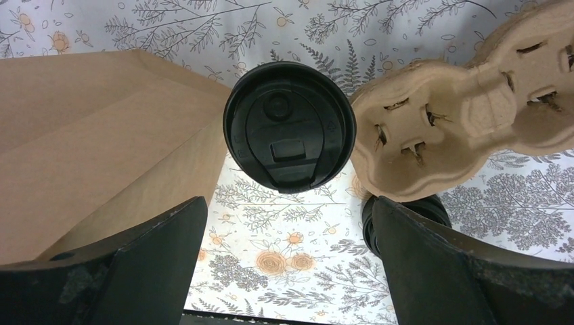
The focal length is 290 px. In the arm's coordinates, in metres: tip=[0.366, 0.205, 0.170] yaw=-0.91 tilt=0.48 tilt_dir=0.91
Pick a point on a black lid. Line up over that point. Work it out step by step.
Black lid: pixel (290, 124)
Going straight down, the gripper lands at: (298, 165)
Offset right in the image ≈ -0.005 m
Offset up in the image ≈ 0.028 m
Image right, in the arm's axes = (cos(yaw), sin(yaw)) = (cos(-0.91), sin(-0.91)) = (0.614, -0.790)
Image up, in the arm's axes = (-sin(yaw), cos(yaw)) = (0.790, 0.614)
Move = offset right × image right + offset up × image up = -0.005 × (0.614, -0.790) + 0.028 × (0.790, 0.614) = (0.019, 0.021) m
New position = tip + move = (0.366, 0.205) + (0.019, 0.021) = (0.385, 0.226) m
Distance to move = √(0.019² + 0.021²) = 0.028 m
Lined up before moving (within 0.02 m)? 0.028 ≥ 0.02, so no
